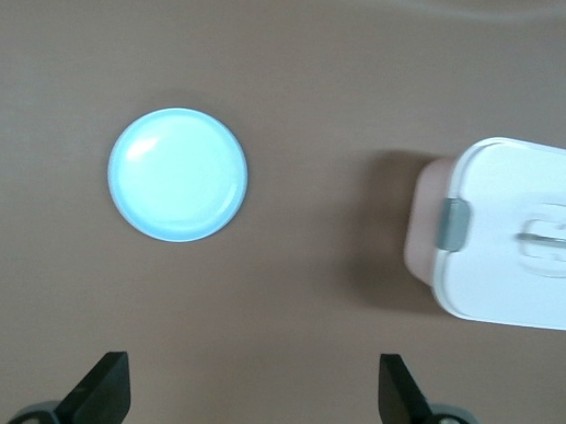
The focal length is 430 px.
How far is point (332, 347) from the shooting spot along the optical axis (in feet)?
2.236

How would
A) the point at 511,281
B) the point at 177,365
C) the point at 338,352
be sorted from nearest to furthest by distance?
the point at 511,281, the point at 177,365, the point at 338,352

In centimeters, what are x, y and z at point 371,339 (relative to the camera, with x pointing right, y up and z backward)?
(14.5, -20.8, -69.4)

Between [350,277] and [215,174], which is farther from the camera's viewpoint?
[350,277]

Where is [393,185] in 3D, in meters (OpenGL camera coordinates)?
(0.175, 0.042, -0.675)

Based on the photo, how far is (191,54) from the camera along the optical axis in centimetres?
59.6

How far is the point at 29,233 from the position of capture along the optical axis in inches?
22.71

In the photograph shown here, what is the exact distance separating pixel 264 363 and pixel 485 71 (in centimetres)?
58.6

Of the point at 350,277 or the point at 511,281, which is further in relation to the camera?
the point at 350,277

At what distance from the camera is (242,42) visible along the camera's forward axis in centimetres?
60.9

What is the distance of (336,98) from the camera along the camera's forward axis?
0.644 m

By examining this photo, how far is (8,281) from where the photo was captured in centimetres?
57.7

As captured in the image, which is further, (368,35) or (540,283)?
(368,35)

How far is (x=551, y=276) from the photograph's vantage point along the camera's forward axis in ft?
1.862

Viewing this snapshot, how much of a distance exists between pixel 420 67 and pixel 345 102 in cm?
13.6

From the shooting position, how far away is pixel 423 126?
0.675 m

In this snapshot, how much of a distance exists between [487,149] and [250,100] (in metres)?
0.327

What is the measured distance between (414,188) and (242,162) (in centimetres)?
28.0

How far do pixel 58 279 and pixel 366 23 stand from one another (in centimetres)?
58.4

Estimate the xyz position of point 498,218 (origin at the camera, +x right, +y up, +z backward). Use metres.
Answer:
(0.276, -0.008, -0.542)

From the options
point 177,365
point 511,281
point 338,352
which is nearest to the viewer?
point 511,281

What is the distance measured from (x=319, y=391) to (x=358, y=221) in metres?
0.283

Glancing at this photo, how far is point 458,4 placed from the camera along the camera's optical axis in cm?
66.6
